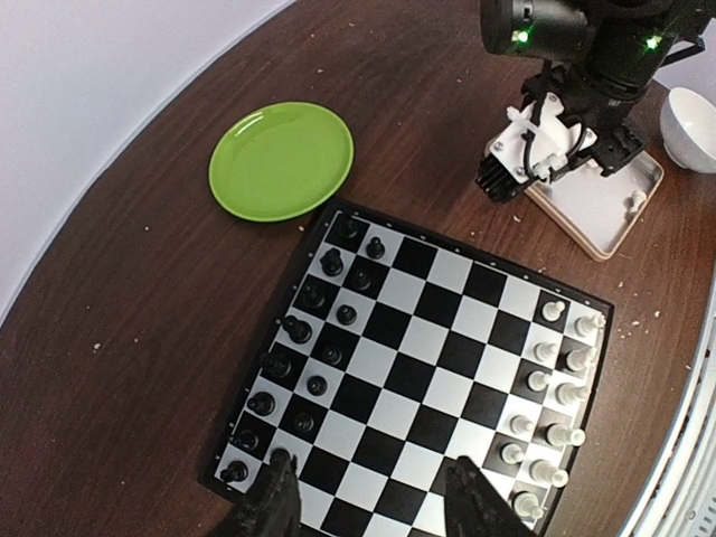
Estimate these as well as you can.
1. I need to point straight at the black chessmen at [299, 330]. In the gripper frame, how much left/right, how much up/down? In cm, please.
Left: 5.7 cm / down: 7.0 cm.
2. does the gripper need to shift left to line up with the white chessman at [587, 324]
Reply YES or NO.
NO.
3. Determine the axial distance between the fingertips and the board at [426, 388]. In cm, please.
16.0 cm.
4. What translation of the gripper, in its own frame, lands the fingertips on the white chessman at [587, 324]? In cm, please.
Right: 18.5 cm / down: 6.5 cm / forward: 18.2 cm.
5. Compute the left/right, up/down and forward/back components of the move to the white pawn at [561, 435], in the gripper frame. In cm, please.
Right: 15.0 cm / down: 13.1 cm / forward: 12.1 cm.
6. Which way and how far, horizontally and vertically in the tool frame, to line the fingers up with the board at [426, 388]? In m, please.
Right: 0.042 m / down: 0.106 m.
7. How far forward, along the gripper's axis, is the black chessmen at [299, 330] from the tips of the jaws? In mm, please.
187 mm.
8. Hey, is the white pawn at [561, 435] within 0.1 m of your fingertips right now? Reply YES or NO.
NO.
